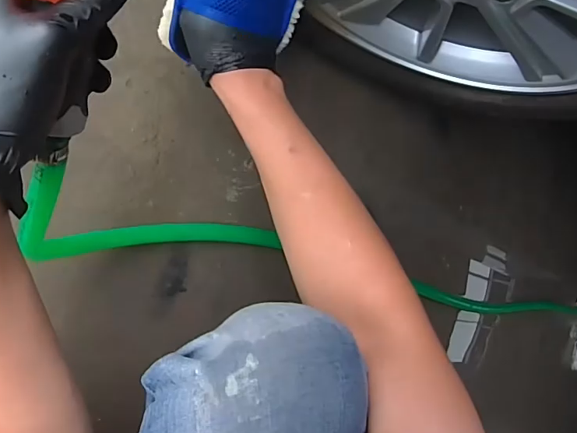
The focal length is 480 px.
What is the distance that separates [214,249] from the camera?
2.032 feet

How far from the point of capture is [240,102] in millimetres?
423

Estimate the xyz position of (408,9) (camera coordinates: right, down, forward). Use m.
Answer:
(0.159, -0.242, 0.542)

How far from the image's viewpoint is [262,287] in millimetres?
668

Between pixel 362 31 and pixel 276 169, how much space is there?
10.99 inches

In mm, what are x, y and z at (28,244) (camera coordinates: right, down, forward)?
(-191, 27, 323)

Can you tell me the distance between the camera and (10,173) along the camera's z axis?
7.25 inches

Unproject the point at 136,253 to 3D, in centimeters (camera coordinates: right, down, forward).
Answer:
(-18.2, 4.9, 56.2)

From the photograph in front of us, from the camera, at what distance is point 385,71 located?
26.30 inches

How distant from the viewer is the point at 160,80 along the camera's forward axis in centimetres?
55.0

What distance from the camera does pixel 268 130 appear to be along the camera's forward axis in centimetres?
41.2

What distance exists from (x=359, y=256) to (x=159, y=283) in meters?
0.30

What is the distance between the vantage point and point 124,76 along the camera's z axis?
1.730 feet

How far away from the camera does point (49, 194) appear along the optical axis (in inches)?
11.26
